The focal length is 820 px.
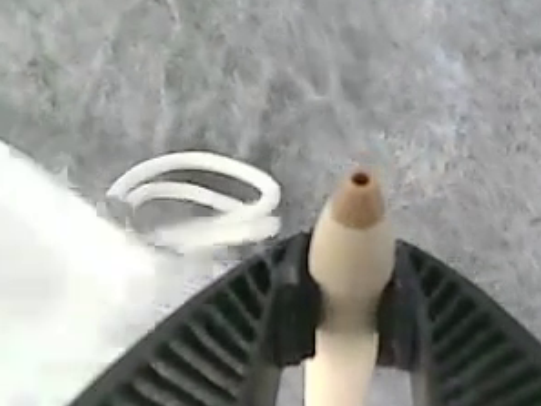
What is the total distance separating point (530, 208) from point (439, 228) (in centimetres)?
3.2

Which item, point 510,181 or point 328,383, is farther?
point 510,181

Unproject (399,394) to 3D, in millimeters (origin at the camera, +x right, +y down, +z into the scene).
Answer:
(45, 66, 288)

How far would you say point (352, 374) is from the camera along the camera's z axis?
0.469ft

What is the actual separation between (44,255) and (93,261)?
1.6cm

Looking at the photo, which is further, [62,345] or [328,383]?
[62,345]

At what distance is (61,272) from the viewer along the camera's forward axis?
0.297 m

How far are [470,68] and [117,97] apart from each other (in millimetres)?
130

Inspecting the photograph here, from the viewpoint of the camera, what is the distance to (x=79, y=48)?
317 mm

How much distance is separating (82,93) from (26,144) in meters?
0.031

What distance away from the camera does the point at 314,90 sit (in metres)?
0.285

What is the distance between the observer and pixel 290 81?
28.8 cm

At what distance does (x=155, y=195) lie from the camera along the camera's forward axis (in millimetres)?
311

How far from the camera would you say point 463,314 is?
11.5 cm

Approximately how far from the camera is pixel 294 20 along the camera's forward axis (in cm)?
28.5

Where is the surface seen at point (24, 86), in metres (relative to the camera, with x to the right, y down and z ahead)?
(-0.091, -0.045, 0.327)
